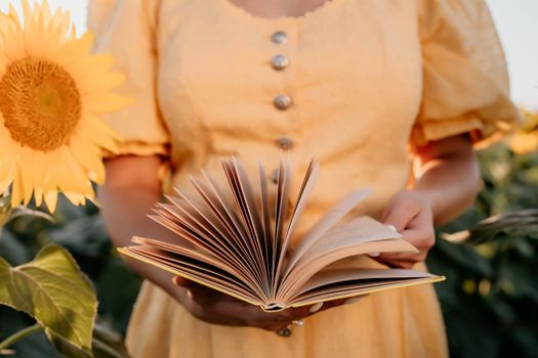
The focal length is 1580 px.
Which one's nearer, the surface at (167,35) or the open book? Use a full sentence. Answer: Of the surface at (167,35) and the open book, the shallower in depth is the open book.
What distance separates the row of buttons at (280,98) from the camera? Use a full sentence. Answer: Along the camera's viewing axis, the row of buttons at (280,98) is 1.47 m out.
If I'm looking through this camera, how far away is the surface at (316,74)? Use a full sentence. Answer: In camera coordinates, the surface at (316,74) has a depth of 1.47 m.
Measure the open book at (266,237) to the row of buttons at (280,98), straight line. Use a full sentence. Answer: Measured point to point, the open book at (266,237) and the row of buttons at (280,98) are 0.22 m apart.
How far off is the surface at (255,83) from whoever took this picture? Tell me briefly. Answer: The surface at (255,83) is at a depth of 1.47 m.
